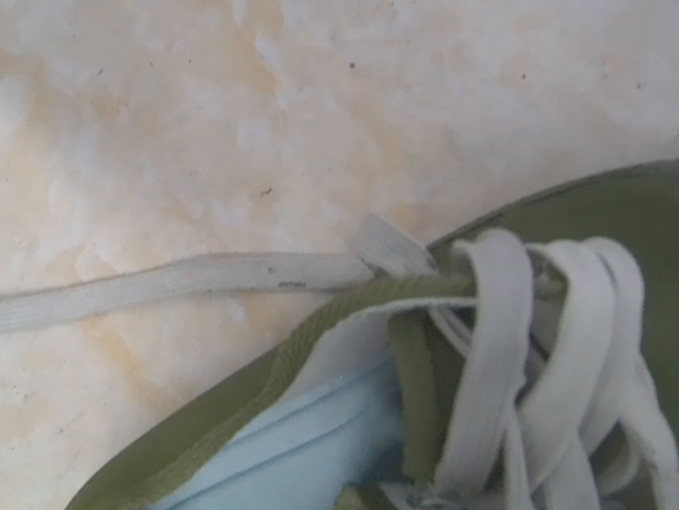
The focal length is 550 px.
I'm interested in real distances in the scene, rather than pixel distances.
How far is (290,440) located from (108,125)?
0.450ft

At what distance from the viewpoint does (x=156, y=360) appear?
199 mm

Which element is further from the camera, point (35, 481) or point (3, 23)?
point (3, 23)

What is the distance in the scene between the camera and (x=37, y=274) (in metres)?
0.20

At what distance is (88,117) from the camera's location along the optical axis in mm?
214

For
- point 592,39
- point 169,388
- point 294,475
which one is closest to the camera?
point 294,475

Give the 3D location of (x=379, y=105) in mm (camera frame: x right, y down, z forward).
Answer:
(13, -52, 214)

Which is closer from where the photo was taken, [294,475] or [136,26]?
[294,475]

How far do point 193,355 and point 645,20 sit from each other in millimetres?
196

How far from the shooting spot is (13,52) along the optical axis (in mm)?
219

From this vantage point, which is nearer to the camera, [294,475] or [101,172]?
[294,475]

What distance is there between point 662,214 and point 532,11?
0.284ft

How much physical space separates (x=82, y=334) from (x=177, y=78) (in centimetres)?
10.4

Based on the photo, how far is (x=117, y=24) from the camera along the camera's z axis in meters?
0.22

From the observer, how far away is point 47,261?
204 mm

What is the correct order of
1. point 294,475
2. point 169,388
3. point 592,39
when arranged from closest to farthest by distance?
point 294,475, point 169,388, point 592,39

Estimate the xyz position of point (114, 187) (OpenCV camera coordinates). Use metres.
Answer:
(-0.092, -0.025, 0.209)

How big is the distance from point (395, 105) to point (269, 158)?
51 mm

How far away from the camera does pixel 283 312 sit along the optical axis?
0.20 metres

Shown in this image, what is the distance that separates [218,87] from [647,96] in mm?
153

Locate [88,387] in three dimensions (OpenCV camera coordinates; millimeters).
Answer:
(-97, 48, 197)

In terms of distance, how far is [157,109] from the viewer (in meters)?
0.21

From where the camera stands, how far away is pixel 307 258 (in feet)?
0.67
